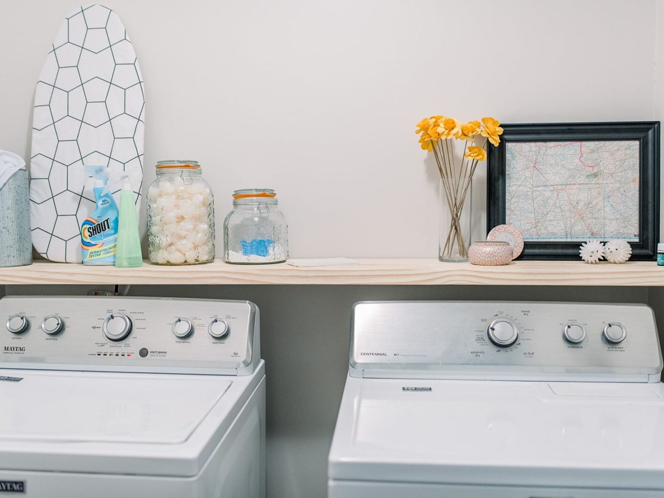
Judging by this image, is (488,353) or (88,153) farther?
(88,153)

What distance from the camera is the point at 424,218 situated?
1.63m

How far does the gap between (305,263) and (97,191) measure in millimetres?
627

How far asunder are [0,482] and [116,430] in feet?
0.70

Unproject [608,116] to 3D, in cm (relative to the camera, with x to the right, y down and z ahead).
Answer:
(78, -37, 155)

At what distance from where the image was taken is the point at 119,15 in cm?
167

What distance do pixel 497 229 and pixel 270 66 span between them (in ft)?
2.67

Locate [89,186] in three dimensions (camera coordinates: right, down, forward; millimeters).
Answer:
(-715, -185, 1629)

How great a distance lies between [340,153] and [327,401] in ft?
2.51

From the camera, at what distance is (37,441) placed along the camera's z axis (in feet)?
3.31

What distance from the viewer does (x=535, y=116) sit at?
1.57 m

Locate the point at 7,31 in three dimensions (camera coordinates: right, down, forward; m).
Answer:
(-1.00, -0.67, 1.70)

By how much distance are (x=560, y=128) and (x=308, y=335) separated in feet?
3.08

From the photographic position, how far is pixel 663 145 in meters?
1.47

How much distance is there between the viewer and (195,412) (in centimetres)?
112

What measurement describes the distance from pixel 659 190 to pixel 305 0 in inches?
44.4

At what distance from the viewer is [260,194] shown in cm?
152

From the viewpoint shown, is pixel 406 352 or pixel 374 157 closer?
pixel 406 352

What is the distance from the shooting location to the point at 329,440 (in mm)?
1711

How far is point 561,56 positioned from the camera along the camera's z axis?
1562 mm
